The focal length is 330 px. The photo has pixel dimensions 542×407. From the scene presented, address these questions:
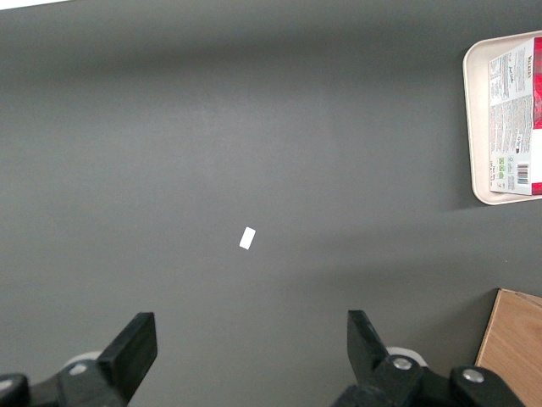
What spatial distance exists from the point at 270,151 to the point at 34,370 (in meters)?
0.62

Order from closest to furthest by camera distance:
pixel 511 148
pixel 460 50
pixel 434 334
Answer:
1. pixel 511 148
2. pixel 460 50
3. pixel 434 334

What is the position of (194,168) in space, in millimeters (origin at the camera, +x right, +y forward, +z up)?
(-136, 565, 68)

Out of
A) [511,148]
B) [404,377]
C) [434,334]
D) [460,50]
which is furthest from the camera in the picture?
[434,334]

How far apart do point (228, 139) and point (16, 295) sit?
486 mm

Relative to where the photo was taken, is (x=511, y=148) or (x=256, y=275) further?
(x=256, y=275)

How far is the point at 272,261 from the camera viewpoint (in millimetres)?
579

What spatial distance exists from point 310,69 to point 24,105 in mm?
490

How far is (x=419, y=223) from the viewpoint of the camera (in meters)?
0.56

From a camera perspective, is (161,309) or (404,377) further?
(161,309)

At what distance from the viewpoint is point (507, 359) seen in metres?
0.52

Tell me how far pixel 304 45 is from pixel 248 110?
0.14 meters

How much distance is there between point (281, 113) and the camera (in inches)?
21.60

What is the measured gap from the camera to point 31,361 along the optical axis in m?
0.62

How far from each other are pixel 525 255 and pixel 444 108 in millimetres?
290

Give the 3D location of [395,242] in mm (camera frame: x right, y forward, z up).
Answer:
(211, 566, -60)

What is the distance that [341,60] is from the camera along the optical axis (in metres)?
0.53

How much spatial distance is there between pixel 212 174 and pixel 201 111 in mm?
107

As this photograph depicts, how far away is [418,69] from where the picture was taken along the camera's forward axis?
52.9cm

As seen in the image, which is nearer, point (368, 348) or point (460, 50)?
point (368, 348)

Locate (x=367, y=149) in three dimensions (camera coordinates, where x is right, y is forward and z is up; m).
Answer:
(0.157, 0.548, 0.097)

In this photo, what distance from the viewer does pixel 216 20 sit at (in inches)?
20.96

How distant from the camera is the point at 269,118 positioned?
55.1 cm
